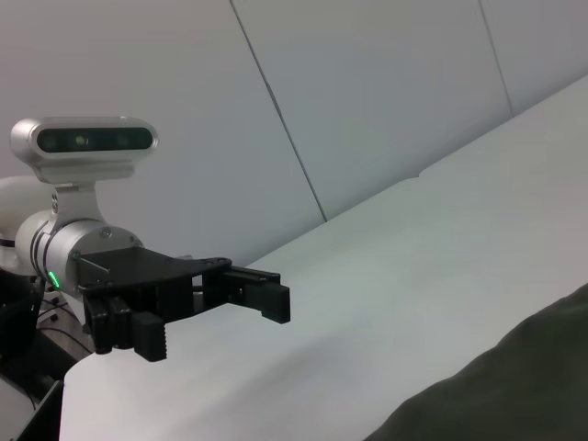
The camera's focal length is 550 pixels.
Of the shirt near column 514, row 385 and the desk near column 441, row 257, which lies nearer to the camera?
The shirt.
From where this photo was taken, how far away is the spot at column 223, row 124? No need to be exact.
81 cm.
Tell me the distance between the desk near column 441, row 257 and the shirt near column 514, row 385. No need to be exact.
23 cm.
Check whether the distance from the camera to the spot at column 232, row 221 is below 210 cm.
Yep.
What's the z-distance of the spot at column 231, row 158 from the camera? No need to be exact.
83 cm.
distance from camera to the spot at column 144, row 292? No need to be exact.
33 cm.
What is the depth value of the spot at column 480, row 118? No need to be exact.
95 cm.
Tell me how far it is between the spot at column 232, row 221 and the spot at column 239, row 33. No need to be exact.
27 cm.
